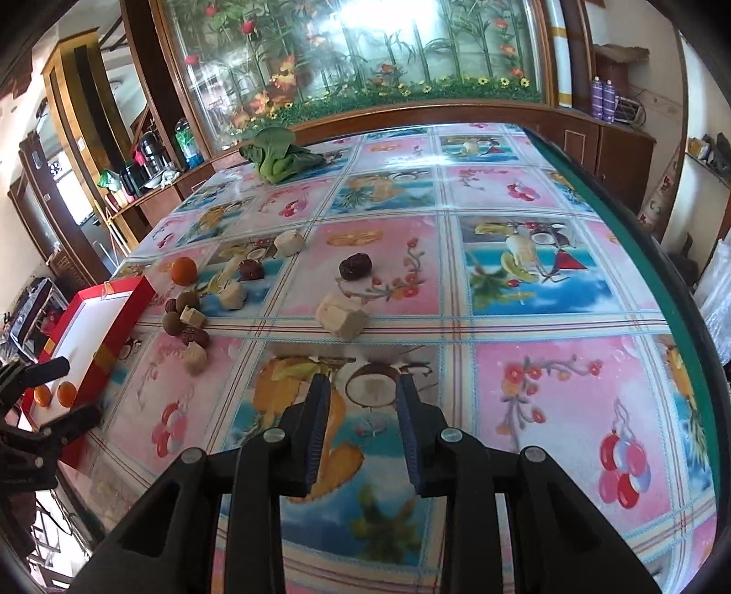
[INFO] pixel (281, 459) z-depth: 68 millimeters.
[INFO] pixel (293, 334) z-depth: 196 millimeters.
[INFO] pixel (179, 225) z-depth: 453 millimeters.
